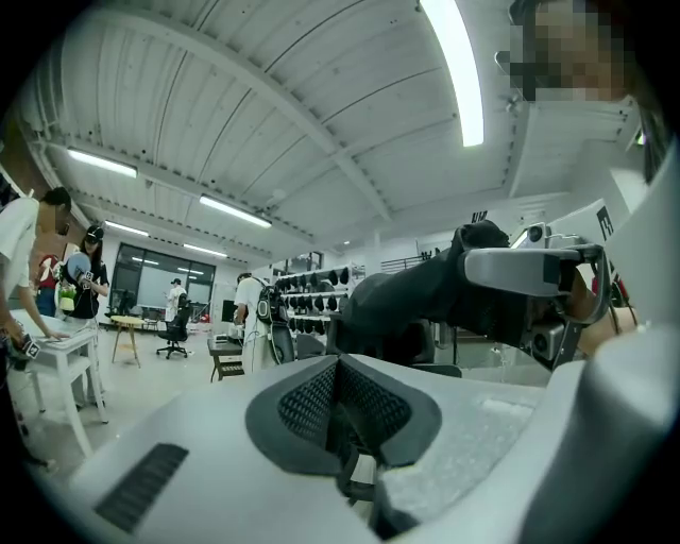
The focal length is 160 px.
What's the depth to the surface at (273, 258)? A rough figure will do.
4.7 metres.
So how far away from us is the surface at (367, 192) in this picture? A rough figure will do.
It's about 2.1 metres away.
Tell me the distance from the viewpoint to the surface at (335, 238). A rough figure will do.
The depth is 3.5 metres.
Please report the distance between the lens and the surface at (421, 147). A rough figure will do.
About 1.4 metres from the camera.
